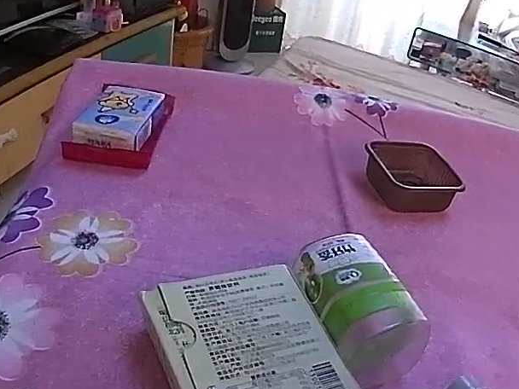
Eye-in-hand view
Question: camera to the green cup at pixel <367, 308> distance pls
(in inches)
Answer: Roughly 9.6 inches from the viewpoint.

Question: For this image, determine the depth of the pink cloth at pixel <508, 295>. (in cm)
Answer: Roughly 33.4 centimetres.

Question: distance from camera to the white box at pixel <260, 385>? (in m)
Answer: The camera is 0.223 metres from the white box at pixel <260, 385>.

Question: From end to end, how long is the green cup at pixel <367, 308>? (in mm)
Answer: Around 83 millimetres, longest side.

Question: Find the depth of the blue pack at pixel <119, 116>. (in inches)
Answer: Around 15.2 inches.

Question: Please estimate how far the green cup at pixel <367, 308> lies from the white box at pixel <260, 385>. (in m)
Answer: Just about 0.063 metres.

